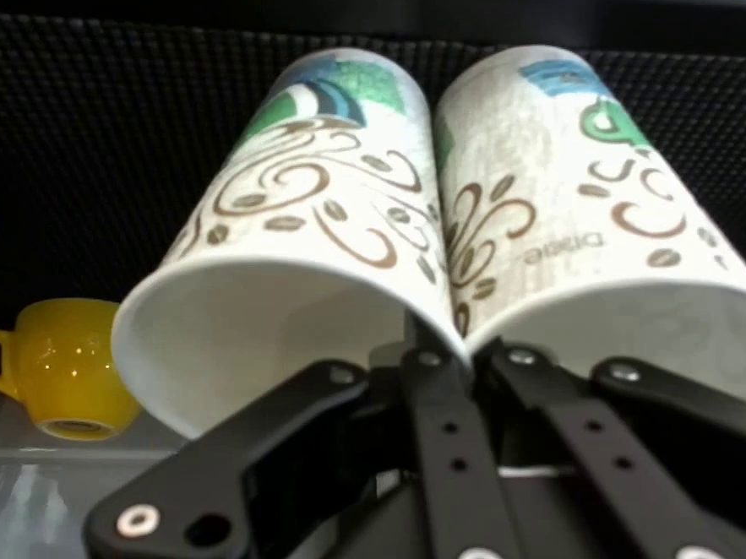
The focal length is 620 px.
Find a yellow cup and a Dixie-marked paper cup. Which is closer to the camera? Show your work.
Yellow cup: at (60, 376), depth ≈ 33.2 cm
Dixie-marked paper cup: at (601, 273), depth ≈ 13.1 cm
Compare the depths: 13.1 < 33.2
Closer: Dixie-marked paper cup
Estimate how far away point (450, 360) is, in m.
0.127
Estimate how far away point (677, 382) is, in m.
0.116
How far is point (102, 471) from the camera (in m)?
0.407
